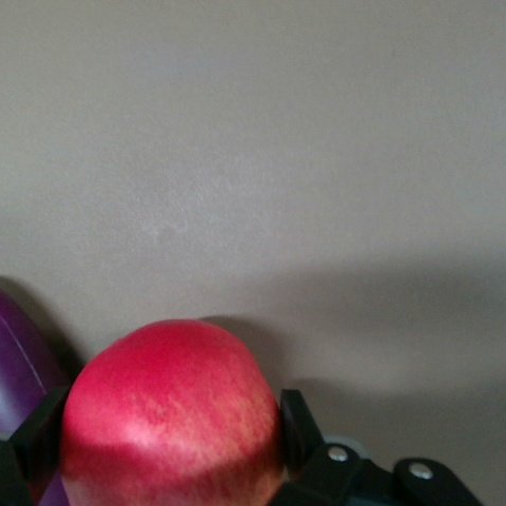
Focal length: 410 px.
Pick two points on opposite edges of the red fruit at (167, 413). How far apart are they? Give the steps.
True span ≈ 6.9 cm
Endpoints: (64, 413), (278, 413)
Apparent span = 278 - 64 = 214 px
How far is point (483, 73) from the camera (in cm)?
15.0
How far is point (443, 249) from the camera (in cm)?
15.4
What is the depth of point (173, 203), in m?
0.181
